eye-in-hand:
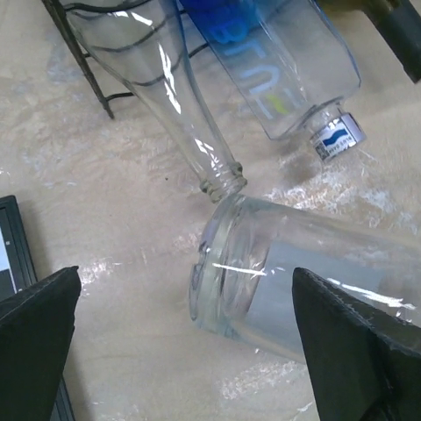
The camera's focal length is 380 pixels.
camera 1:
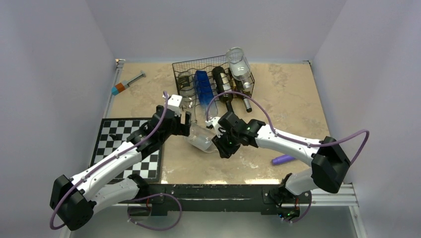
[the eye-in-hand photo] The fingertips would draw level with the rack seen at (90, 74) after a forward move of 20 cm.
